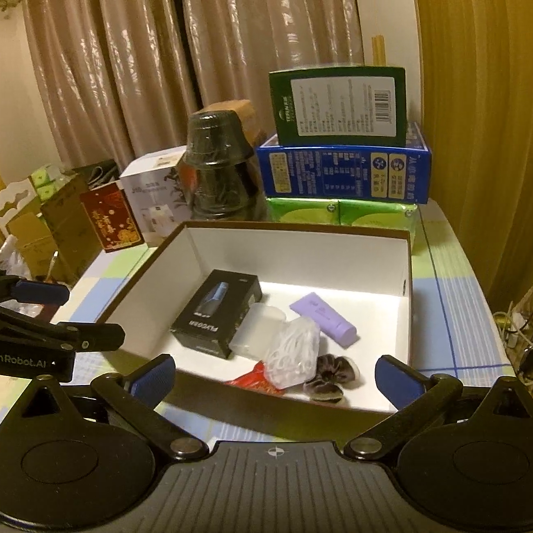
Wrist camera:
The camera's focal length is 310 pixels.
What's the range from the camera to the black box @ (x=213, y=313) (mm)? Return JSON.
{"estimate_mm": 407}

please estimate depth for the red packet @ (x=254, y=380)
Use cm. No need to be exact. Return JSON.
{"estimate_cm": 35}

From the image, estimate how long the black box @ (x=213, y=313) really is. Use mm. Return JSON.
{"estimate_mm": 130}

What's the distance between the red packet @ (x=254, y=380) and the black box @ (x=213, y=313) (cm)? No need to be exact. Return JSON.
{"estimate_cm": 11}

